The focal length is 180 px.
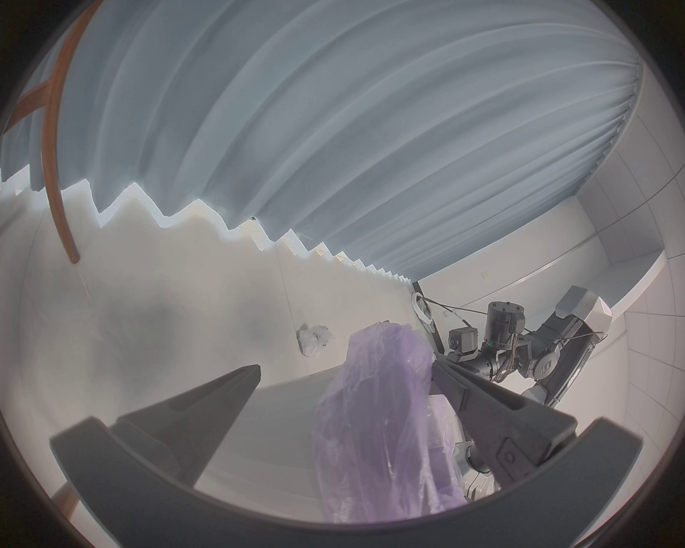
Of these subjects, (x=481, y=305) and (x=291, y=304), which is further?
(x=481, y=305)

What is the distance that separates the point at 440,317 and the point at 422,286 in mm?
465

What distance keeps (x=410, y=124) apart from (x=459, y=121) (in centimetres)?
23.3

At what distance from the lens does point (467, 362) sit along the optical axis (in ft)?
0.694

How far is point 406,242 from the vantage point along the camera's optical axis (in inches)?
45.64

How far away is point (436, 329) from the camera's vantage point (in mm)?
2223

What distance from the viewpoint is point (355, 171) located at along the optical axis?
0.479 metres

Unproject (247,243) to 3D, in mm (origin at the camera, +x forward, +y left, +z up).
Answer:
(603, 332, 112)

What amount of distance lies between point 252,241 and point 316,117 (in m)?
0.458

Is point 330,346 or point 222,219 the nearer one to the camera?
point 222,219

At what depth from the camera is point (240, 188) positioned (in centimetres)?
44.3

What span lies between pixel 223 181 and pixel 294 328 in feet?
1.694

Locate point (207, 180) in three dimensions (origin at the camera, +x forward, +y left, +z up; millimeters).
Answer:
(417, 380, 267)

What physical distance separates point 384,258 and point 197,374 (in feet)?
4.000

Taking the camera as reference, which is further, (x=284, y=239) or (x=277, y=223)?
(x=284, y=239)

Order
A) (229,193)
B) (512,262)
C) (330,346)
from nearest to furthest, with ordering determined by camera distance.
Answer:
(229,193) → (330,346) → (512,262)

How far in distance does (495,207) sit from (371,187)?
1058mm

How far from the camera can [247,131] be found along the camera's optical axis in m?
0.342

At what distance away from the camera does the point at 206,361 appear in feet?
1.155

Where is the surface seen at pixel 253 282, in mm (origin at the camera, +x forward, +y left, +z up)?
(564, 288, -25)

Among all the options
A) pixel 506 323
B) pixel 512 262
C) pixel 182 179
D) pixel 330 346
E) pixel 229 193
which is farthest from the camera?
pixel 512 262

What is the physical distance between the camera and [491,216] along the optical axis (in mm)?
1136

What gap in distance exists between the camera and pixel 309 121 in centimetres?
32.9
